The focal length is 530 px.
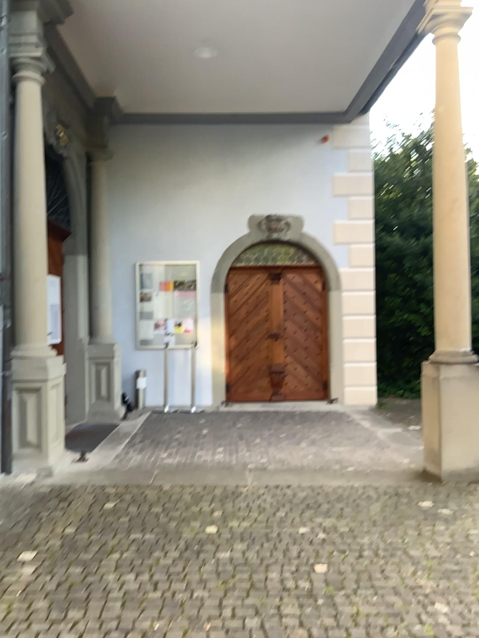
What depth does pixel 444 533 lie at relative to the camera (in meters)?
3.56

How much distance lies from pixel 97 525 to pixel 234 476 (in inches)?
59.1

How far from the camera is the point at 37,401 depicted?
4.61m

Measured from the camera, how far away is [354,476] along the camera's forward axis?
4.78m

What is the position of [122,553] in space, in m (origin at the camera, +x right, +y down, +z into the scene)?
(-0.69, 1.43, 3.17)

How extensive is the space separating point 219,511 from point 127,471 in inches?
48.4

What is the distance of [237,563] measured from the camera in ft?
10.1

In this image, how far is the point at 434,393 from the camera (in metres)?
4.17

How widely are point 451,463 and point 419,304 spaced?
4.51 ft

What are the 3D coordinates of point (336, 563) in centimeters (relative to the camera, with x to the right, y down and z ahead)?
(57, 145, 308)

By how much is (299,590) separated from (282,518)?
3.44 ft

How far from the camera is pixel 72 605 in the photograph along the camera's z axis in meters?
2.57

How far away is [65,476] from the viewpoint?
4.55 m

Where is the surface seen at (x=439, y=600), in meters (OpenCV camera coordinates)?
(1.01, 1.45, 2.68)

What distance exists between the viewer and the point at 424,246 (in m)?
4.68

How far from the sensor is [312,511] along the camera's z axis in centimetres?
396
